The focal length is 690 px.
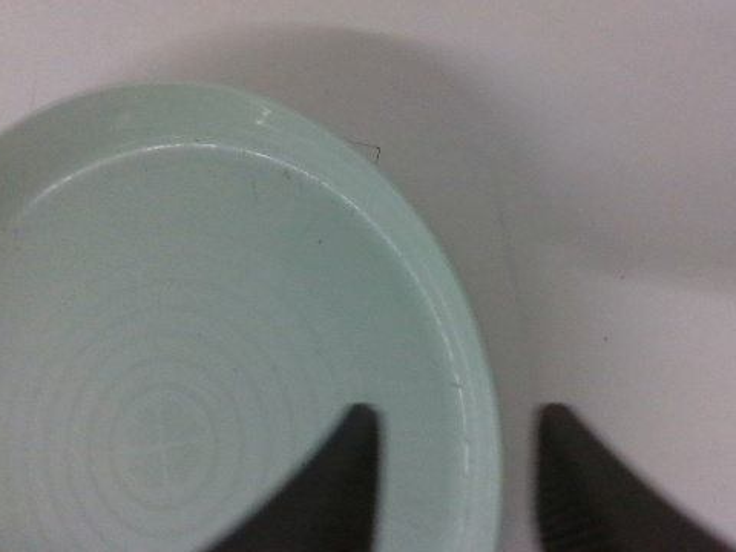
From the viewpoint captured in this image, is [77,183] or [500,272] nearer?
[500,272]

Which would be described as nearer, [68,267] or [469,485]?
[469,485]

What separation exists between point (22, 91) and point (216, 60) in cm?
6.6

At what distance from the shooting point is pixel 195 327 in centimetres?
18.9

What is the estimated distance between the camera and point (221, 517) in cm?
18.4

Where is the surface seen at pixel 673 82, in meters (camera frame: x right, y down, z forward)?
(0.074, -0.047, 0.163)

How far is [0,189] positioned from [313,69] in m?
0.094

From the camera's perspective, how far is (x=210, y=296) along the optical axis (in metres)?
0.189

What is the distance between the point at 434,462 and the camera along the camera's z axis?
0.558ft

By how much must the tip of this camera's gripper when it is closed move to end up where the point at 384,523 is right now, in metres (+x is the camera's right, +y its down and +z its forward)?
(-0.011, 0.030, 0.055)

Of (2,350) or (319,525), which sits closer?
(319,525)

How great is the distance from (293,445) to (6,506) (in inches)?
3.43

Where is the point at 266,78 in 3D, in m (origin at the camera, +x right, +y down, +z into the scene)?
(-0.028, -0.055, 0.197)

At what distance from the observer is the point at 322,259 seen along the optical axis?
180mm

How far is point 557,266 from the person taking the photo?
0.554 ft

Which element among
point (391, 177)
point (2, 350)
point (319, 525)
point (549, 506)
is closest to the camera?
point (319, 525)

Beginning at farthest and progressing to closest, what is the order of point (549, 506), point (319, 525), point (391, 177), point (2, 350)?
point (2, 350) → point (391, 177) → point (549, 506) → point (319, 525)

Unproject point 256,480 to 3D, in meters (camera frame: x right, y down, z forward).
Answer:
(-0.029, 0.053, 0.182)

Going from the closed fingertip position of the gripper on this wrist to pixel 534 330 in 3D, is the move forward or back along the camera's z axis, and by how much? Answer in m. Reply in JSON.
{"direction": "forward", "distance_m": 0.052}

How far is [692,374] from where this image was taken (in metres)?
0.158

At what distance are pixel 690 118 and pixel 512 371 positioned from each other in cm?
7.4

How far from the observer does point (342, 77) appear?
189 mm

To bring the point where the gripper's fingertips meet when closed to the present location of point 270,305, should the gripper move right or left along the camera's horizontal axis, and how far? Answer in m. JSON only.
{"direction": "left", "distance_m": 0.040}

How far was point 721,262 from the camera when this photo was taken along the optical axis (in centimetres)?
15.7

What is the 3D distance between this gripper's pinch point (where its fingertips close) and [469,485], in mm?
53

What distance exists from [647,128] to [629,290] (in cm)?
4.0

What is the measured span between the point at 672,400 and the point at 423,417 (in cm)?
5.9
